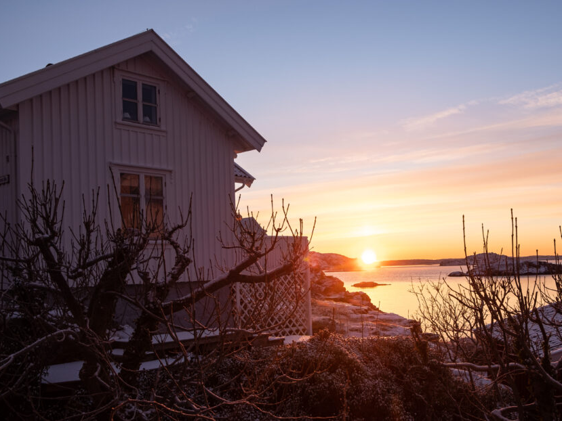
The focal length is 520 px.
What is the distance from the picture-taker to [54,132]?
1086 centimetres

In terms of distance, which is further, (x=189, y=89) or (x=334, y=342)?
(x=189, y=89)

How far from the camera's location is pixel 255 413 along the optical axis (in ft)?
28.3

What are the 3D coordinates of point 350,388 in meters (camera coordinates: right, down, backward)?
(1.24, 3.20, -9.35)

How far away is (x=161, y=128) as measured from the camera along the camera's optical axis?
498 inches

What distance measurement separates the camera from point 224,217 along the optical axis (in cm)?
1371

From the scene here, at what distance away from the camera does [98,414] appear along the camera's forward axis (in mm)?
6417

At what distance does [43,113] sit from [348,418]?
8.54 metres

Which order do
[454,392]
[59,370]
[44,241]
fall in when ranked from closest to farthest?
[44,241]
[59,370]
[454,392]

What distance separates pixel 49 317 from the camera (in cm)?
685

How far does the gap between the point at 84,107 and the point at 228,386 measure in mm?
6799

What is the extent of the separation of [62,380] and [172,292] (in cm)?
419

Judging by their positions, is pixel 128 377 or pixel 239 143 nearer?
pixel 128 377

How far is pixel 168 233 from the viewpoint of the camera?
6.88 metres

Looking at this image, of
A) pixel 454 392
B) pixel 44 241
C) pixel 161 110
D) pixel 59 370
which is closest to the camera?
pixel 44 241

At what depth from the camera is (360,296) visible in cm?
3342

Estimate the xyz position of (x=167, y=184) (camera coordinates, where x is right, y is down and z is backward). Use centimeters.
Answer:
(-278, -64, -1260)

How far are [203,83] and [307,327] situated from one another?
7273 mm

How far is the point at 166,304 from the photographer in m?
6.39

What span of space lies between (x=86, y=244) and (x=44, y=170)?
456 cm

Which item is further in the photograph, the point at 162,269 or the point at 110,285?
the point at 162,269

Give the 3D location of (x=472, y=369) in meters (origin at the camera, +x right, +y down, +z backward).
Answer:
(2.38, 1.98, -6.49)

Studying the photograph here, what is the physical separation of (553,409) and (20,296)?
670cm
